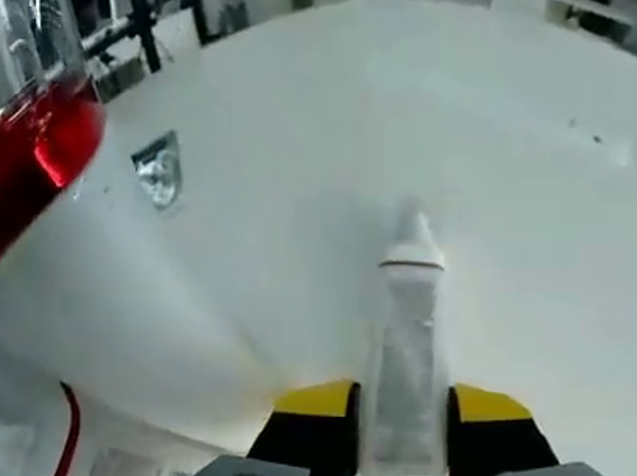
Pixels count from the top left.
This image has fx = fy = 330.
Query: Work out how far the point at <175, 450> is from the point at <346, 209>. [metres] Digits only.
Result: 0.157
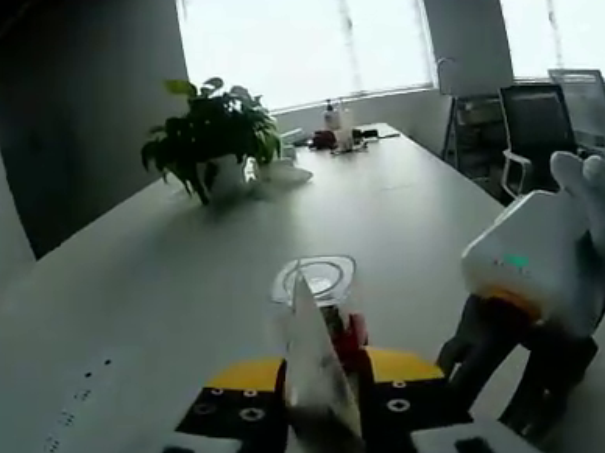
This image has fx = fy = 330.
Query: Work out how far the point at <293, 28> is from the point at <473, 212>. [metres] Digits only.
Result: 2.061
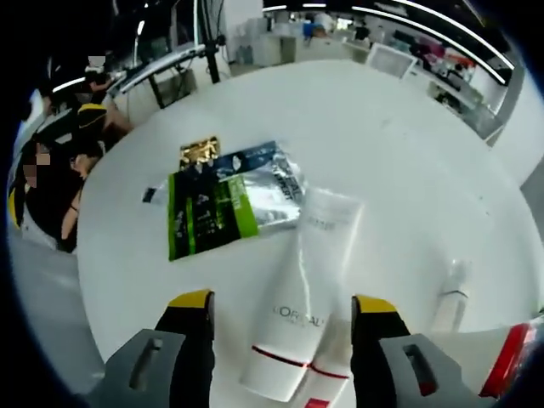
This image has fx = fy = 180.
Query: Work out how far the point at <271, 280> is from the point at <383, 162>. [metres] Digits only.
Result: 0.204
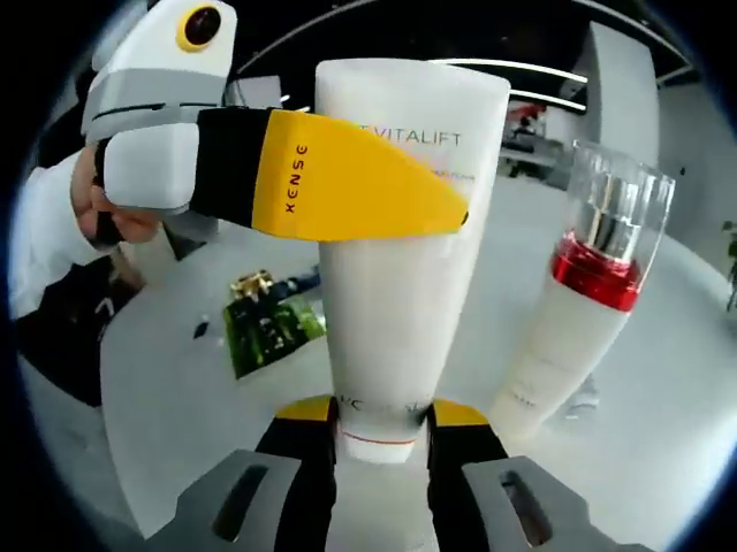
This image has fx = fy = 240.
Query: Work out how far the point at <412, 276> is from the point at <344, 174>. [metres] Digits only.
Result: 0.033
